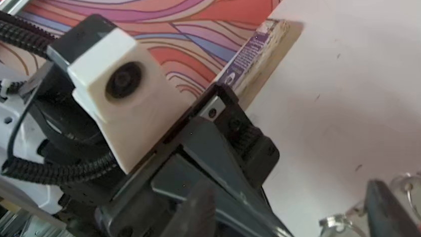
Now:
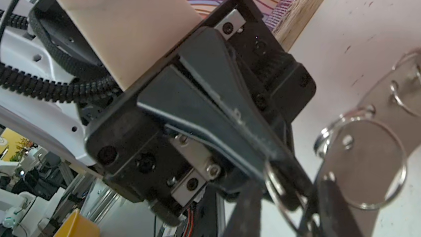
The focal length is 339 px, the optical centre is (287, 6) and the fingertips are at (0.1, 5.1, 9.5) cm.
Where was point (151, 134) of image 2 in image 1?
[159, 211]
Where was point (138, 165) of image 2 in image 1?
out of view
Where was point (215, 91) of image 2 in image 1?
[221, 177]
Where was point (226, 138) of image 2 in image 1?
[237, 216]
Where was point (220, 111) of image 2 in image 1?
[228, 194]
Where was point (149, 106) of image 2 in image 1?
[164, 191]
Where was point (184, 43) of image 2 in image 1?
[182, 131]
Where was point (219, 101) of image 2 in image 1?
[226, 185]
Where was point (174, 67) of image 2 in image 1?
[180, 156]
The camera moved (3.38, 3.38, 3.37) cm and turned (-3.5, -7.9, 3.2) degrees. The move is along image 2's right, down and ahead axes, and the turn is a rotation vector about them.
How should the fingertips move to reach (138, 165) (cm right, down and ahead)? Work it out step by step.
Match in image 1: out of view, so can't triangulate
Estimated depth ≈ 16.5 cm
Right of the camera ≈ -7.2 cm
Down from the camera ≈ 7.2 cm
Offset = (right, down, depth) - fingertips = (-7.2, 7.2, 16.5) - (0.1, 5.1, 9.5) = (-7.3, 2.1, 7.0) cm
Between the fingers? no
